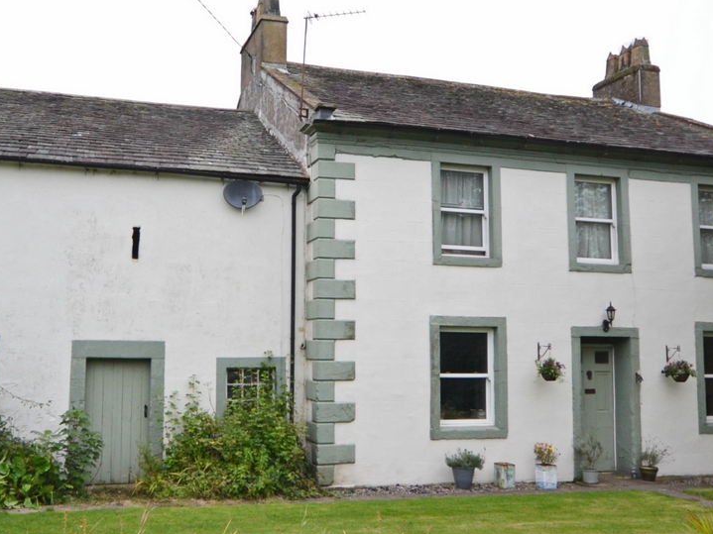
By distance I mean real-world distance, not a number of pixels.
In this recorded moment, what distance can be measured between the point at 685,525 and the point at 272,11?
12723 millimetres

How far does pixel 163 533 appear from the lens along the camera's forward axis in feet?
31.6

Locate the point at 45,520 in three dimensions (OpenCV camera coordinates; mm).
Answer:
(-3737, 3069, 10480)

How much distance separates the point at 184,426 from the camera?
13.1 metres

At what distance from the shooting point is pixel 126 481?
13.4 meters

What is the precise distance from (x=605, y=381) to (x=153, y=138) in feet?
29.4

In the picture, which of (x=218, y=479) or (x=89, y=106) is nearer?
(x=218, y=479)

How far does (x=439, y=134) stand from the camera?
1392cm

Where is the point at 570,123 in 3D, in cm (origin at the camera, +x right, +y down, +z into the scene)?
(407, -273, 1578)

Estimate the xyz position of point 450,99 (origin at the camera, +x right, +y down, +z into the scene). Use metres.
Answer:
(1.82, -3.20, 16.10)

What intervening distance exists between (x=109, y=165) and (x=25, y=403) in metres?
3.77

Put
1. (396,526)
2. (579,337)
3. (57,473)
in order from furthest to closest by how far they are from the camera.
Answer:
(579,337)
(57,473)
(396,526)

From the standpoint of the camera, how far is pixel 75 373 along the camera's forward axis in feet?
43.0

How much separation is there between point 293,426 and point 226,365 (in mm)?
1465

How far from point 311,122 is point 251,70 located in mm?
5323

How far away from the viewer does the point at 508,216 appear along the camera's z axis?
14.3 m

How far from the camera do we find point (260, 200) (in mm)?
14108

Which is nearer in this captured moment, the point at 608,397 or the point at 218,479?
the point at 218,479

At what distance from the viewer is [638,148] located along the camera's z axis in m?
14.8

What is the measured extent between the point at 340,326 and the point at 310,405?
1.34 meters

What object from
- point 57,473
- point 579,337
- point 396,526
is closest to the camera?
point 396,526

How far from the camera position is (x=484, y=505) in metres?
11.6
